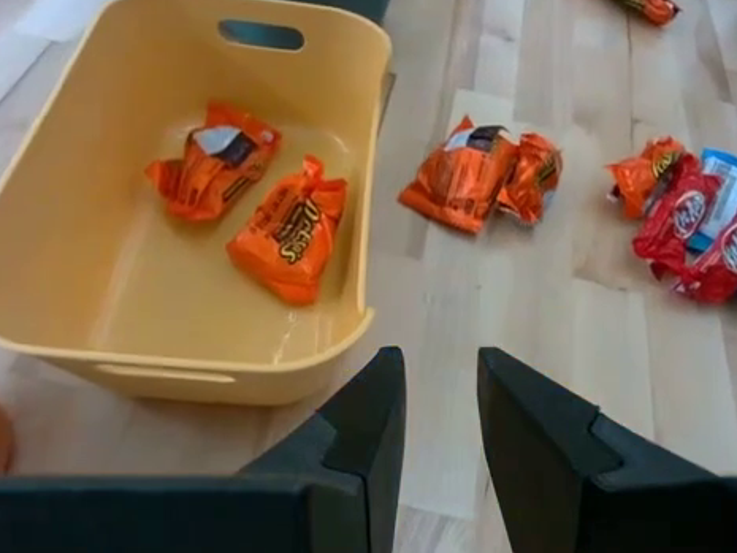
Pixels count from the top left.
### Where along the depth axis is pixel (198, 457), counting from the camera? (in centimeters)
22.7

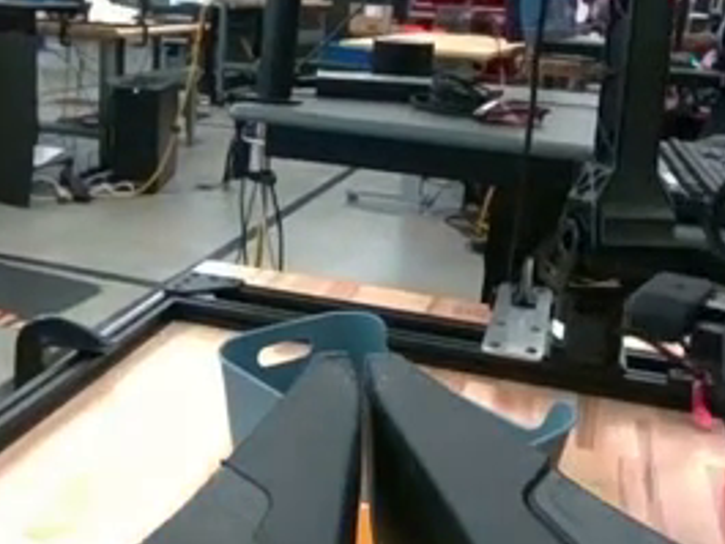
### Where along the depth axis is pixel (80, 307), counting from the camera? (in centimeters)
307.1

